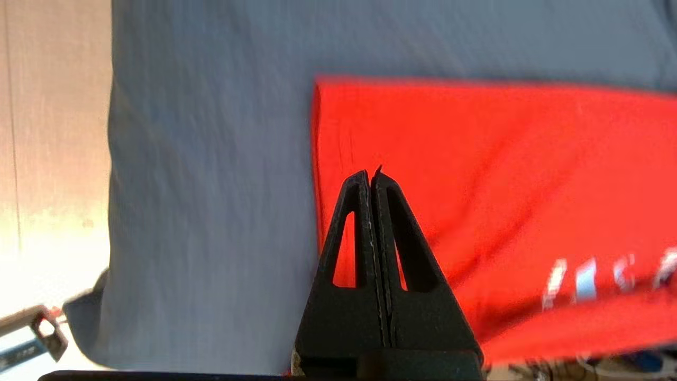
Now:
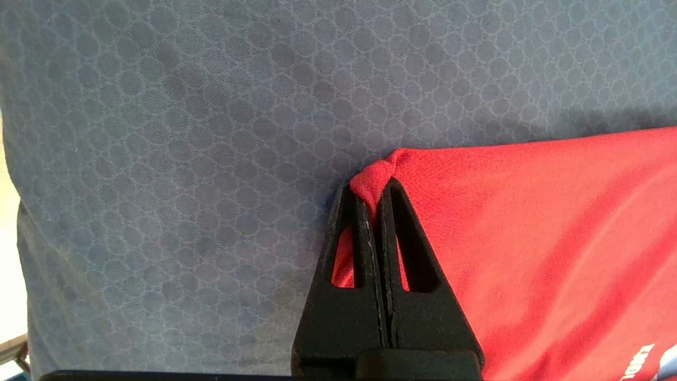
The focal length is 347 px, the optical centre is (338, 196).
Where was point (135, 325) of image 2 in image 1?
[193, 178]
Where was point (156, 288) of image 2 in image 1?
[209, 151]
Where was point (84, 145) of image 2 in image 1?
[177, 56]
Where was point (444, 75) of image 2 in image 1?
[393, 30]
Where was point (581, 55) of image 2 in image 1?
[486, 27]
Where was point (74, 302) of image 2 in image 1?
[154, 164]
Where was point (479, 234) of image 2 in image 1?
[420, 141]
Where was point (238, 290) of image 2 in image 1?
[260, 157]
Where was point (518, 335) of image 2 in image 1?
[453, 226]
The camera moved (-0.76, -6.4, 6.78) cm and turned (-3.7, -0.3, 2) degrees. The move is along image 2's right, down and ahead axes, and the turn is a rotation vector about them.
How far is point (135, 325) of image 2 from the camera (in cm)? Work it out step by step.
Same point in image 1: (193, 178)
Lens distortion: small
Corrected for the turn = (193, 178) rotated by (3.7, 0.3, -2) degrees = (193, 161)
Shift in y = 161 - 325 = -164 px
Pixels from centre = 161 - 196 = -35 px
Depth = (focal length × move down - pixels from centre × move ahead) / shift = (347 × (-6.4) - (-35) × 6.78) / (-164) = (-2220.8 - (-237.3)) / (-164) = -1983.5 / (-164) = 12.1 cm
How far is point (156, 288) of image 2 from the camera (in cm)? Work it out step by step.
Same point in image 1: (209, 151)
Lens distortion: small
Corrected for the turn = (209, 151) rotated by (3.7, 0.3, -2) degrees = (208, 133)
Shift in y = 133 - 288 = -155 px
Pixels from centre = 133 - 196 = -63 px
Depth = (focal length × move down - pixels from centre × move ahead) / shift = (347 × (-6.4) - (-63) × 6.78) / (-155) = (-2220.8 - (-427.14)) / (-155) = -1793.66 / (-155) = 11.6 cm
